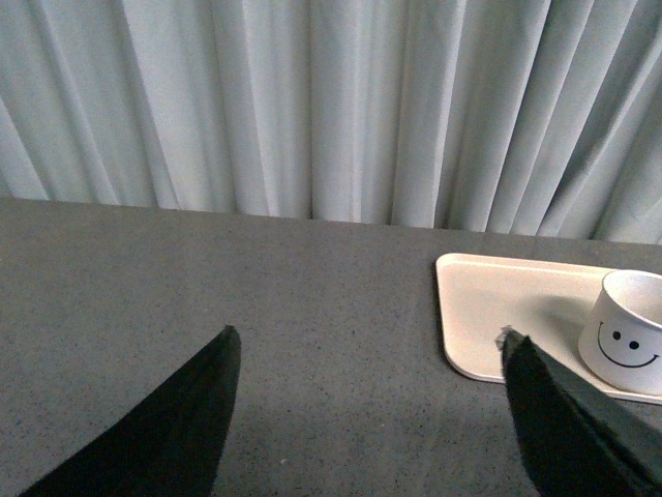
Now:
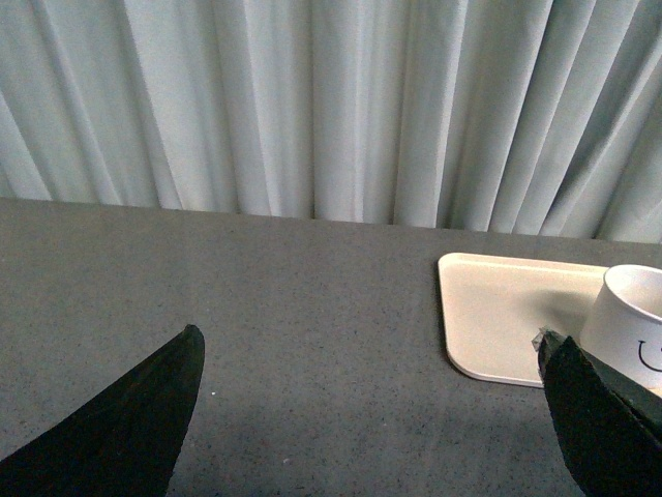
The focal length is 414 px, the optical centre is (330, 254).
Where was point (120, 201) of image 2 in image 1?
[118, 201]
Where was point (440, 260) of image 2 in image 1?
[437, 260]
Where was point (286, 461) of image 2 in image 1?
[283, 461]
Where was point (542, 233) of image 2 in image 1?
[539, 234]
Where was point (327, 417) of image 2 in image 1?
[324, 418]
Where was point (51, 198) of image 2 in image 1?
[48, 198]
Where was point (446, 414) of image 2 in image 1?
[443, 414]
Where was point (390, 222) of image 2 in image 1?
[388, 222]
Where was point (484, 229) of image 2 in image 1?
[482, 229]
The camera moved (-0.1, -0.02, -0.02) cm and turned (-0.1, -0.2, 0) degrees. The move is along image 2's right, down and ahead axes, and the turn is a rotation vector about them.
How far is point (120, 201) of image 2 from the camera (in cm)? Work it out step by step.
Same point in image 1: (118, 201)
Lens distortion: small
With the camera's turn undone = (118, 201) rotated by (0.1, 0.2, 0) degrees = (120, 200)
Shift in y = 200 - 201 = -1 px, too small to triangulate
Depth by eye ≈ 74.4 cm
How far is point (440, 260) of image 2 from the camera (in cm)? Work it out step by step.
Same point in image 1: (437, 260)
Lens distortion: small
With the camera's turn undone = (437, 260) rotated by (0.1, 0.2, 0) degrees = (439, 259)
Shift in x = 439 - 440 = -1 px, too small to triangulate
Depth by eye ≈ 58.3 cm
